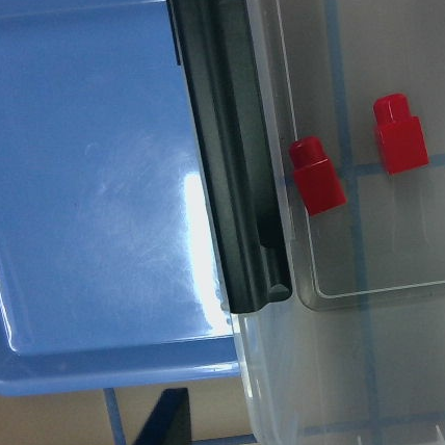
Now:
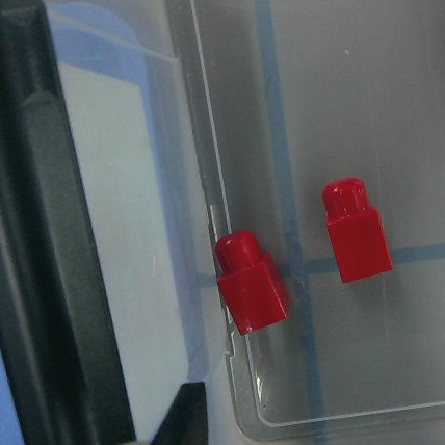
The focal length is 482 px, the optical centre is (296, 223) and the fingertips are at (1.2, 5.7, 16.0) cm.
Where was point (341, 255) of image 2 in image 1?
[389, 152]
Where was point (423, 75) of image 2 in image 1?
out of view
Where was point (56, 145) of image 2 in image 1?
[240, 32]
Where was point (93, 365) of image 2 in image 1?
[255, 188]
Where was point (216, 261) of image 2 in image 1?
[288, 161]
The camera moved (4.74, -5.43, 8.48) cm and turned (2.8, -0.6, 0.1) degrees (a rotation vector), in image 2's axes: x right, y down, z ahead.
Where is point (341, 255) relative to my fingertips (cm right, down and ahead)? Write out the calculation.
Same point in image 1: (389, 152)
Lens distortion: small
Without the rotation = (389, 152) rotated by (-2.8, 0.6, -0.1) degrees = (394, 176)
Shift in y = 176 - 255 = -79 px
Pixels from centre = 176 - 223 = -47 px
Depth = (focal length * move down - pixels from centre * move ahead) / shift = (482 * (-5.43) - (-47) * 8.48) / (-79) = (-2617.26 - (-398.56)) / (-79) = -2218.7 / (-79) = 28.1 cm
Right of the camera = (x - centre x) * depth / focal length = (341 - 296) * 28.1 / 482 = 2.6 cm
Down from the camera = (y - centre y) * depth / focal length = (255 - 223) * 28.1 / 482 = 1.9 cm
Offset = (right, down, depth) - fingertips = (2.6, 1.9, 28.1) - (1.2, 5.7, 16.0) = (1.4, -3.8, 12.1) cm
Between the fingers? no
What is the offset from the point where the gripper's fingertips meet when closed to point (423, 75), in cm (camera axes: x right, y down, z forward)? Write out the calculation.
Same point in image 1: out of view, so can't triangulate
Depth ≈ 30.1 cm
Right of the camera = (x - centre x) * depth / focal length = (423 - 296) * 30.1 / 482 = 7.9 cm
Down from the camera = (y - centre y) * depth / focal length = (75 - 223) * 30.1 / 482 = -9.2 cm
Offset = (right, down, depth) - fingertips = (7.9, -9.2, 30.1) - (1.2, 5.7, 16.0) = (6.7, -14.9, 14.1) cm
Between the fingers? no
